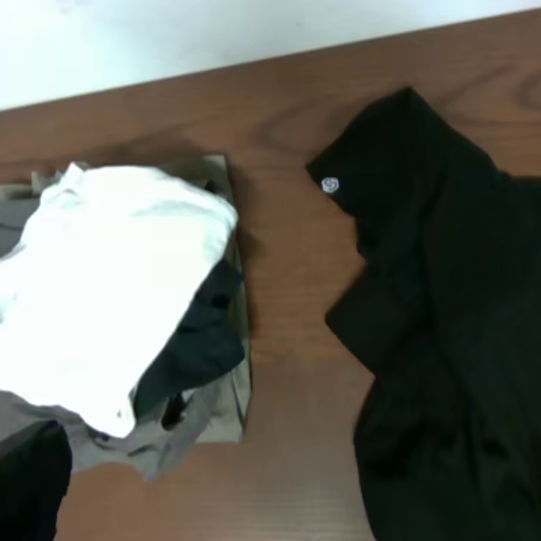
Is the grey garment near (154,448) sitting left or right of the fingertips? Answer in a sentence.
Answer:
Relative to the gripper, the grey garment near (154,448) is on the left.
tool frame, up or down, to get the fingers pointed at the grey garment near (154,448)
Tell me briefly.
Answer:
It's down in the gripper's frame.
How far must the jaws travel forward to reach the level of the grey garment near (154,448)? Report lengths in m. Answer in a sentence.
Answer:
The along-axis distance from the fingertips to the grey garment near (154,448) works out to 0.247 m.
